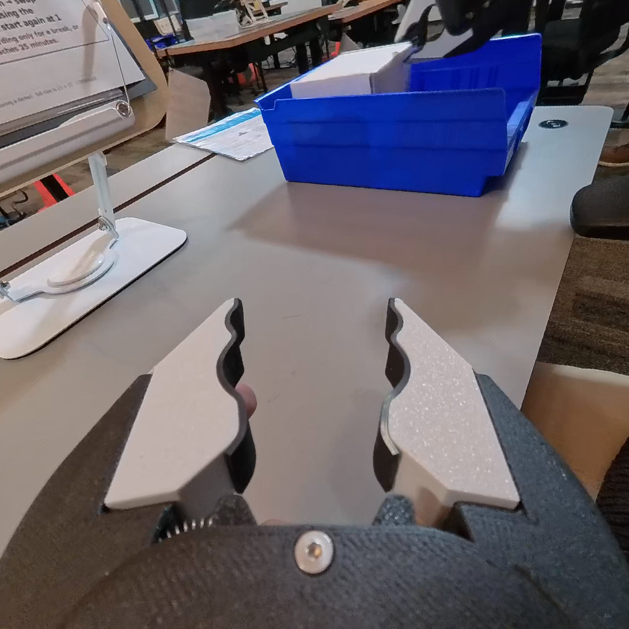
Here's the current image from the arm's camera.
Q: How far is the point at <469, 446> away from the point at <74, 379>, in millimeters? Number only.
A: 311
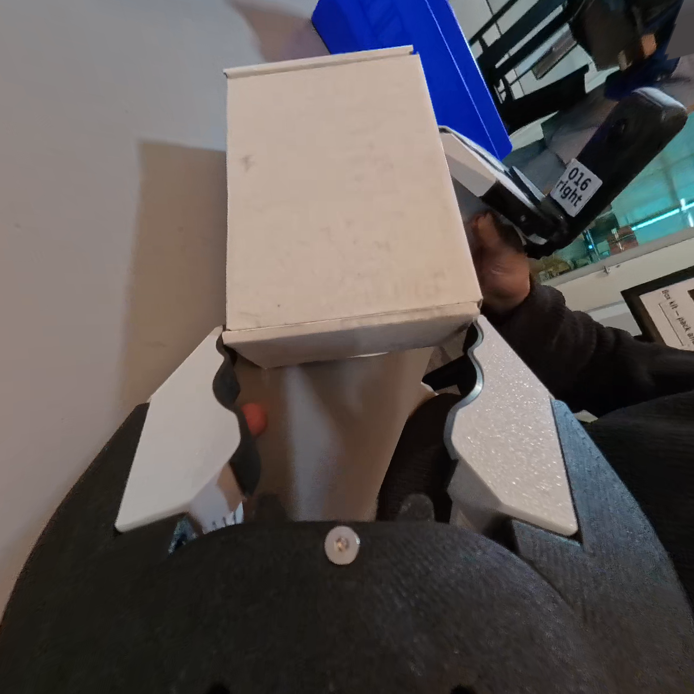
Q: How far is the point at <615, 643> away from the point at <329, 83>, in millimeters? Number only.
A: 212
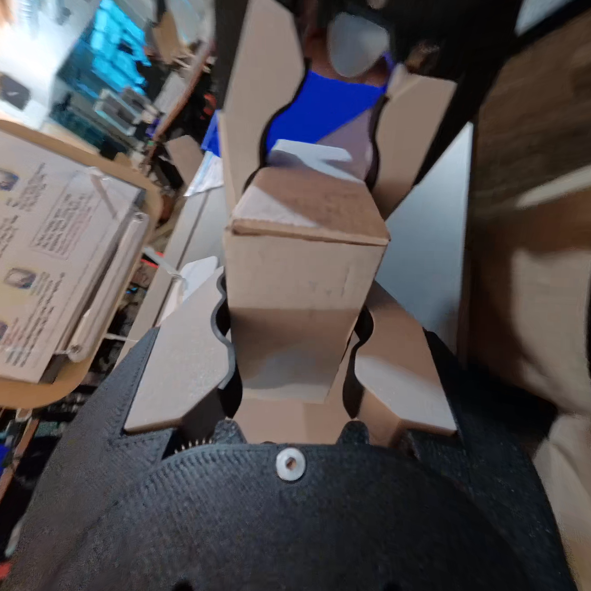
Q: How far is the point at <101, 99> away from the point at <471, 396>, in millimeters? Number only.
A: 3427
